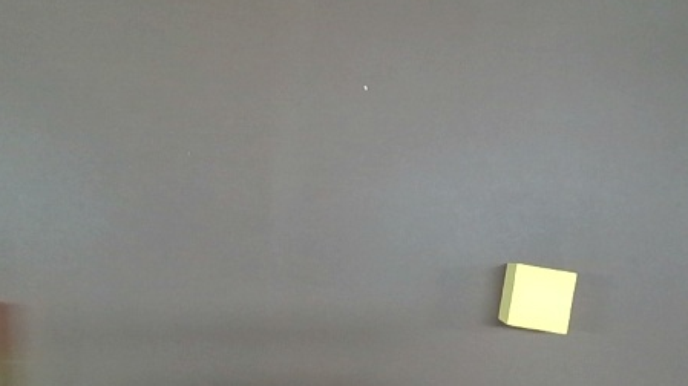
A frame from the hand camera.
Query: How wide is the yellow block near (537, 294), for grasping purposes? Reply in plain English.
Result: Around 67 mm across.
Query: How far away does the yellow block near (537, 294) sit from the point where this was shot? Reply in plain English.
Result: Roughly 586 mm from the viewpoint.
